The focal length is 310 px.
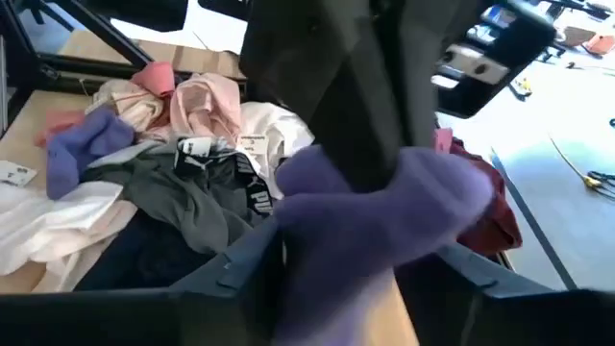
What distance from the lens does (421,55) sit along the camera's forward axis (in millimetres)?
91

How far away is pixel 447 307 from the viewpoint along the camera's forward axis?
0.227 feet

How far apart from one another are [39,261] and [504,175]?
7.756ft

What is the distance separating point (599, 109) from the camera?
300.1cm

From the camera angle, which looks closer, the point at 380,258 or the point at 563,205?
the point at 380,258

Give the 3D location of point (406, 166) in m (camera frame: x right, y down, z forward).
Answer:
(0.021, -0.001, 0.072)

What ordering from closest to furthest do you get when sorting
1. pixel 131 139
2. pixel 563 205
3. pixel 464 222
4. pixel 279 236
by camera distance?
1. pixel 464 222
2. pixel 279 236
3. pixel 131 139
4. pixel 563 205

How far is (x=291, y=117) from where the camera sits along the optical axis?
0.563 m

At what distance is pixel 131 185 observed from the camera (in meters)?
0.375

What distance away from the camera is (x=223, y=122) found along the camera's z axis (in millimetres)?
487

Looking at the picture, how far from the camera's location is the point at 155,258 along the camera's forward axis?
1.089 ft

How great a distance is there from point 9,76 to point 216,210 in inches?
15.09

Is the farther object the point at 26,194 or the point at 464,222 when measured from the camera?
the point at 26,194

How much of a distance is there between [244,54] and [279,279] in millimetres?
78

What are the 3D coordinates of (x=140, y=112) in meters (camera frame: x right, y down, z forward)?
(-0.254, -0.088, 0.454)

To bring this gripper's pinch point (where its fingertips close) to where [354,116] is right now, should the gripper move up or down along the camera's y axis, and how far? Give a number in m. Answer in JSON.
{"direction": "up", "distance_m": 0.033}

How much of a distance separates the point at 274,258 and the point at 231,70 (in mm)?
621

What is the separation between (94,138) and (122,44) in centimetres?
15.9

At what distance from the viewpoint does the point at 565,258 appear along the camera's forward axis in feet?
5.720

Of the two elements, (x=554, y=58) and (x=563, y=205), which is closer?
(x=563, y=205)

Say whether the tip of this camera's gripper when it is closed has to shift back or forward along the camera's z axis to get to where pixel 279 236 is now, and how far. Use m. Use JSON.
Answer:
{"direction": "back", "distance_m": 0.020}

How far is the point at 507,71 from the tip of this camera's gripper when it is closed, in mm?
109

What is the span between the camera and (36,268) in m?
0.339

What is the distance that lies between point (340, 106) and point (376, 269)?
0.042 m

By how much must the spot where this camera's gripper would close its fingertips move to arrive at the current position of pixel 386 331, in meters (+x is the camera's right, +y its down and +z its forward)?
(0.083, 0.184, 0.286)

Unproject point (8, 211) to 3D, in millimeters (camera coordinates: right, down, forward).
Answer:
(-344, 44, 347)

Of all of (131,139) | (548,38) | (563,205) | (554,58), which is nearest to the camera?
(548,38)
